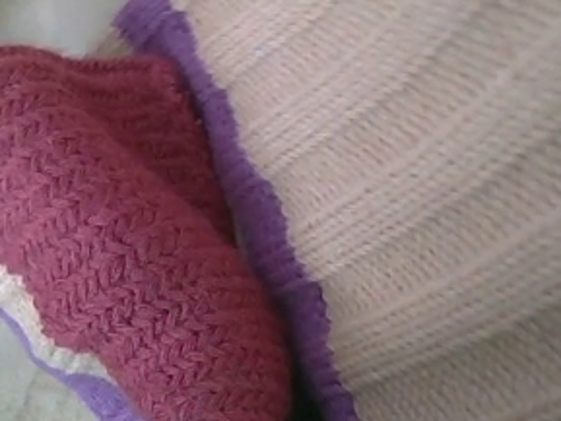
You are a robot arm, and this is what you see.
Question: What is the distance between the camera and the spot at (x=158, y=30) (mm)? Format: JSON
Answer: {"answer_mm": 104}

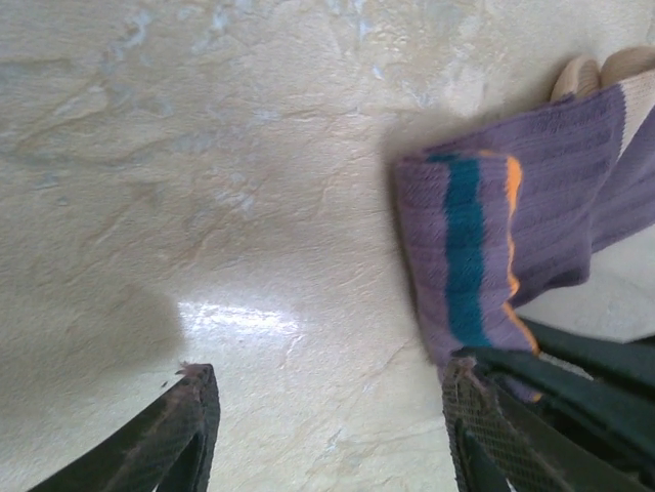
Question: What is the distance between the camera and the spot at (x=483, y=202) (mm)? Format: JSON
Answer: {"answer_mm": 115}

